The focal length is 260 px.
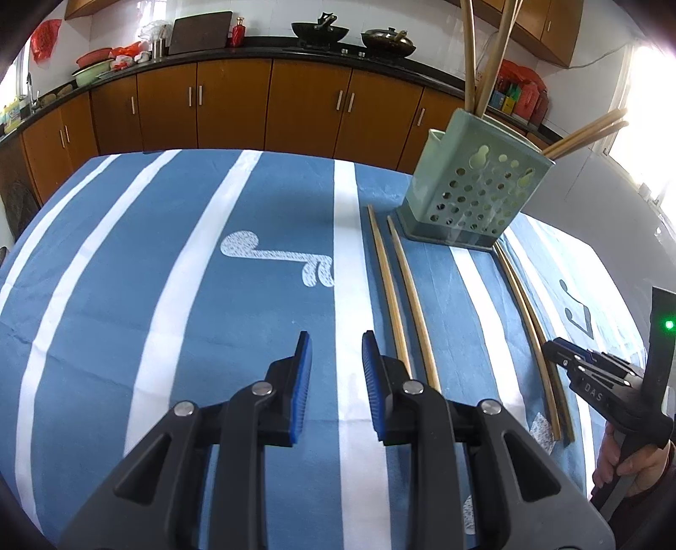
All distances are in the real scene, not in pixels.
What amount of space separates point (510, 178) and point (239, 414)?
0.278 metres

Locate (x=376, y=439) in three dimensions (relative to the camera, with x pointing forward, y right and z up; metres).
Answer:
(0.133, 0.023, -0.098)

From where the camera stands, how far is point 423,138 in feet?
4.097

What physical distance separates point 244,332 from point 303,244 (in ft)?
0.320

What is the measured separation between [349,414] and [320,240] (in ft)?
0.493

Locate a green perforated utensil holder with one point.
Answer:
[473,195]

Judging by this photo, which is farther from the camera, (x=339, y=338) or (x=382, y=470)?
(x=339, y=338)

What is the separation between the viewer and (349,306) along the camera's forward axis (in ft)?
0.636

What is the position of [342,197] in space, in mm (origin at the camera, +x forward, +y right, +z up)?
(289, 5, 90)

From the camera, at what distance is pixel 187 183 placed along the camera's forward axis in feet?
0.836

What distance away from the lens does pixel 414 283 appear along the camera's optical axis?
223mm

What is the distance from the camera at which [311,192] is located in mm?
283

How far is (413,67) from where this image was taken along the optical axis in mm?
1313

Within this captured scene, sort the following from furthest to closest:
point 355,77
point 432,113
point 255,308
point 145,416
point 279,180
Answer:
point 432,113, point 355,77, point 279,180, point 255,308, point 145,416

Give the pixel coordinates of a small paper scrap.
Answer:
(543, 432)

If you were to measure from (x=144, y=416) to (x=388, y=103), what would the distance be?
1.421 m

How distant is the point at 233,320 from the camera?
16.6cm

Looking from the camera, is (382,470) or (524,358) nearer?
(382,470)

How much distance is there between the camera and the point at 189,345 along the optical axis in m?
0.147
